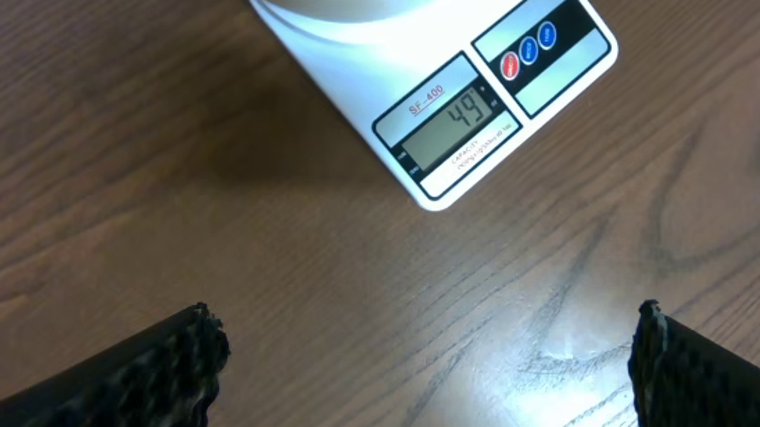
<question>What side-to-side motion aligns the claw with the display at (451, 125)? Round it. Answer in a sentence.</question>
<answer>Centering the tool tip on the display at (451, 125) calls for a sideways translation of 0.01 m right.</answer>
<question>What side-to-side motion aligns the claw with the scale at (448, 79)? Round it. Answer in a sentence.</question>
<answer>Centering the tool tip on the scale calls for a sideways translation of 0.01 m right.</answer>
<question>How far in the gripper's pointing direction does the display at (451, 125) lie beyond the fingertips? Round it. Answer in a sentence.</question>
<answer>Looking down the gripper's axis, the fingertips are behind the display at (451, 125) by 0.17 m.</answer>
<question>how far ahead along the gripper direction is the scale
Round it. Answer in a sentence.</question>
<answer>Looking down the gripper's axis, the fingertips are behind the scale by 0.18 m.</answer>
